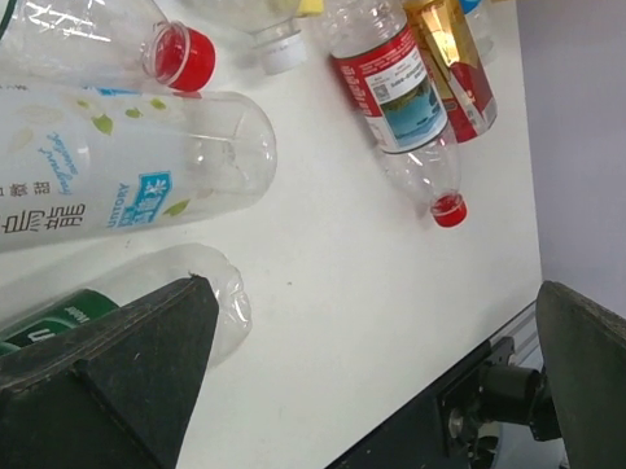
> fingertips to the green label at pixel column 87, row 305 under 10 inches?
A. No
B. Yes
B
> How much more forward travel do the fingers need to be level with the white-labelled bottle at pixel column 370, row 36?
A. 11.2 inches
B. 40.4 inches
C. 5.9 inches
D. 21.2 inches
A
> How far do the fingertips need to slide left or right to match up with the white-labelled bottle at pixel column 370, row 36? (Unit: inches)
0.6 inches left.
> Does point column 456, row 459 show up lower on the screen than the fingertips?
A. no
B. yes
B
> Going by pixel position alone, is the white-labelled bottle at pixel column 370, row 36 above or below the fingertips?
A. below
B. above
B
